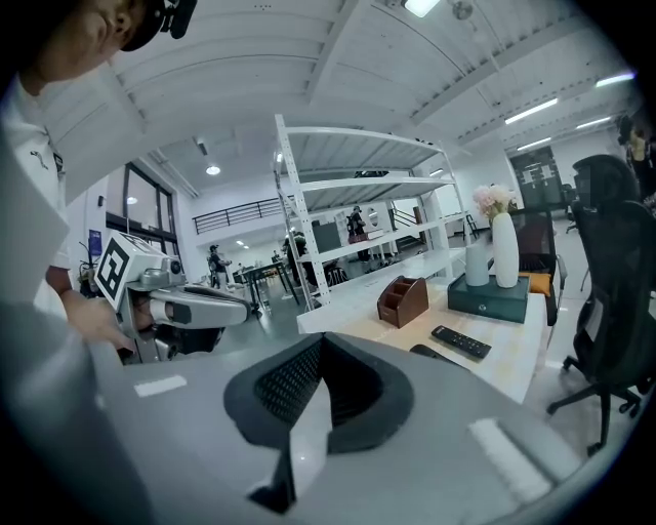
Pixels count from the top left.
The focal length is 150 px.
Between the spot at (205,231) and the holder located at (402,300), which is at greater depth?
The spot at (205,231)
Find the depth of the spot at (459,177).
358.5 cm
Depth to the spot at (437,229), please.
194.5 cm
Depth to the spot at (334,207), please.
155.7 cm
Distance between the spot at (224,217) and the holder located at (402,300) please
719.7 cm
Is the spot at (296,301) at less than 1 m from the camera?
Nope
